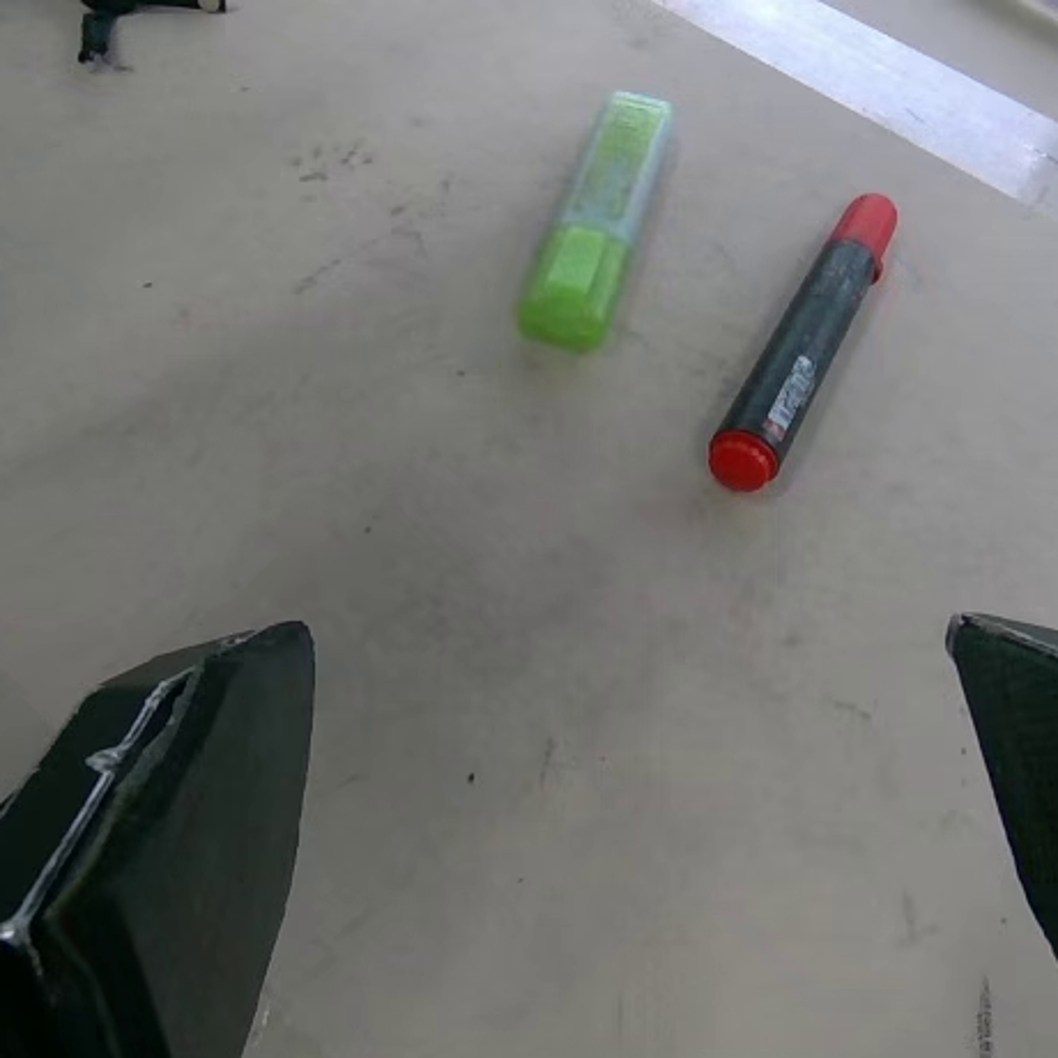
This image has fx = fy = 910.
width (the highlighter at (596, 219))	2.2cm.
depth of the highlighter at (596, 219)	22.7cm.
